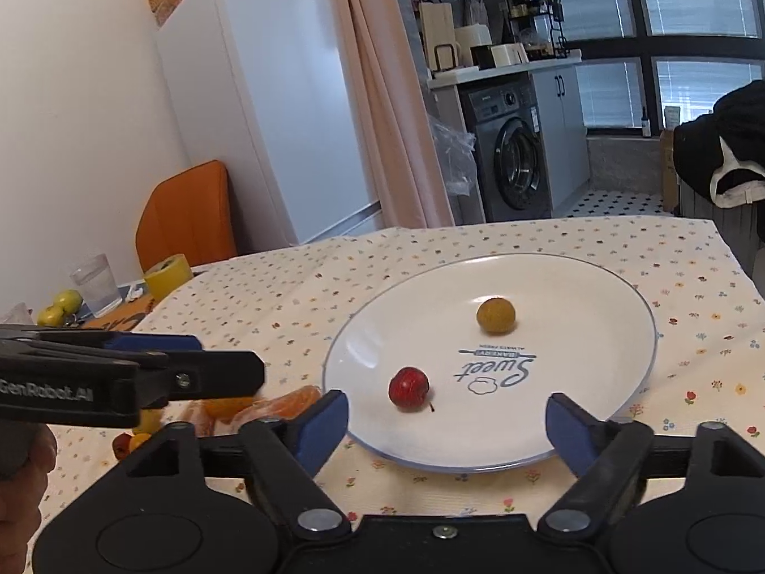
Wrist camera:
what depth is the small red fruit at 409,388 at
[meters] ~0.246 meters
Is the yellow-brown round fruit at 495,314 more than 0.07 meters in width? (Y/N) N
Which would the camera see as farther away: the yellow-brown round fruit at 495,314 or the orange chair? the orange chair
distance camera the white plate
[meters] ~0.291 meters
